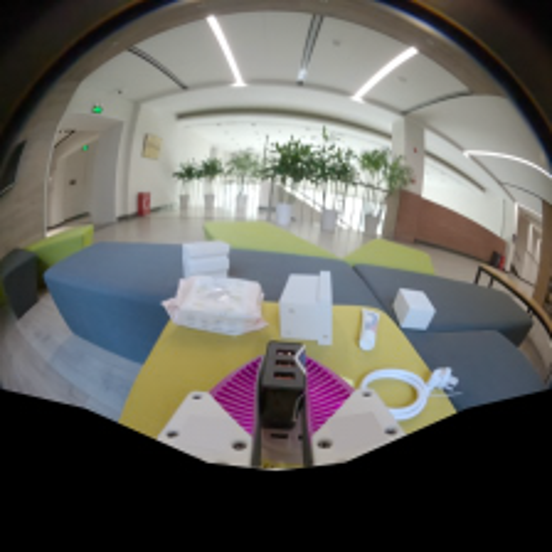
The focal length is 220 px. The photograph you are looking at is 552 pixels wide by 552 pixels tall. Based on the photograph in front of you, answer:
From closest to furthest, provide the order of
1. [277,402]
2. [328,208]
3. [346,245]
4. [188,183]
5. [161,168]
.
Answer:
[277,402]
[346,245]
[328,208]
[161,168]
[188,183]

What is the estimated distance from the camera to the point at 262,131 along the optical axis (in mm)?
6023

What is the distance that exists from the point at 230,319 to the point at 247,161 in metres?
6.090

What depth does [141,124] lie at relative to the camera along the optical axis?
11.032 feet

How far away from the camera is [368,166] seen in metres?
3.597

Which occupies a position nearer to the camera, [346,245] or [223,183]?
[346,245]

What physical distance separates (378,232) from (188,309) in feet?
16.644

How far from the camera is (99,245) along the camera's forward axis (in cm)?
82.2

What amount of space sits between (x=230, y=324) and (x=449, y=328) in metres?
0.581

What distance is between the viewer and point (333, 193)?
14.631 ft

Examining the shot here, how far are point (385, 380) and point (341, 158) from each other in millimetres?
4149

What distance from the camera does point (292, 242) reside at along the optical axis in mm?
1107

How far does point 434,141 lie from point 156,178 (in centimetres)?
787.1

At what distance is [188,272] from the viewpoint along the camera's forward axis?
1.633ft

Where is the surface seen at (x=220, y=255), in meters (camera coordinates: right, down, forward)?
(-0.135, -0.050, 0.508)

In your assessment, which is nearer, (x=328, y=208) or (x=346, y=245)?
(x=346, y=245)

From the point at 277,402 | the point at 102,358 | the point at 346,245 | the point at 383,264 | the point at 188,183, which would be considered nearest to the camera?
the point at 277,402

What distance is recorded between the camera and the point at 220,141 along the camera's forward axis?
6.274m

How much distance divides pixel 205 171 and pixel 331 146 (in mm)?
3666

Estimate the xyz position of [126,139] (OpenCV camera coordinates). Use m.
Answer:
(-3.384, -3.084, 3.144)

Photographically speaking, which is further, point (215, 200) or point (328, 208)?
point (215, 200)

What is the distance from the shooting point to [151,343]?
21.65 inches

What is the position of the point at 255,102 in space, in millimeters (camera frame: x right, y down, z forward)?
(-577, -4668, 4356)
